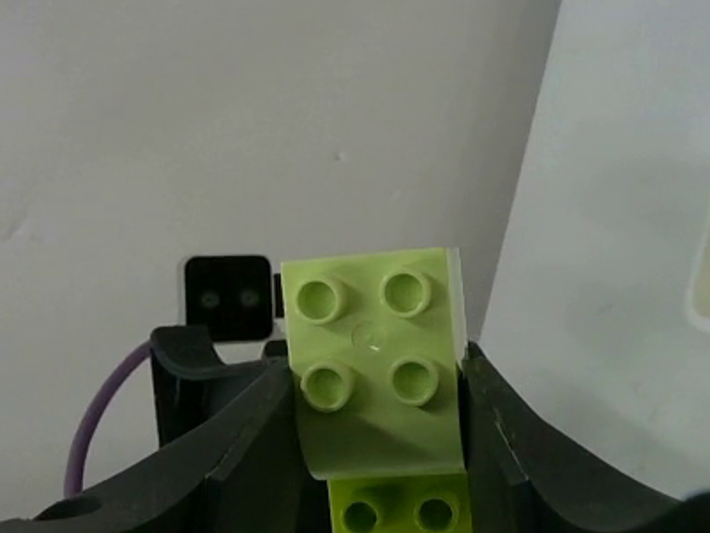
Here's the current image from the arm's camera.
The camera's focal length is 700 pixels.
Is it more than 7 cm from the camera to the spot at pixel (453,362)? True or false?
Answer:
True
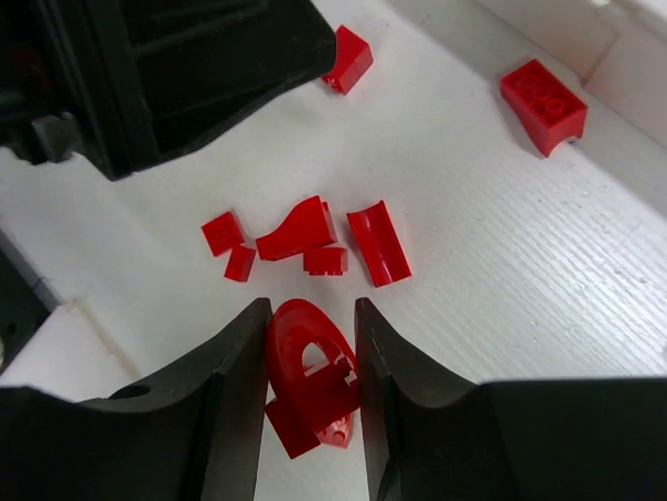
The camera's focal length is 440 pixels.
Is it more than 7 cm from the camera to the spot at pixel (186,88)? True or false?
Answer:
True
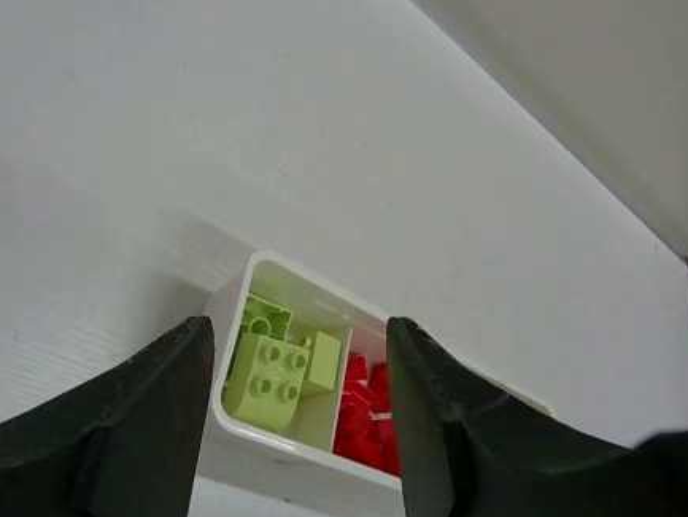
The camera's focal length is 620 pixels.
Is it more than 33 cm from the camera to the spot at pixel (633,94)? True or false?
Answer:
True
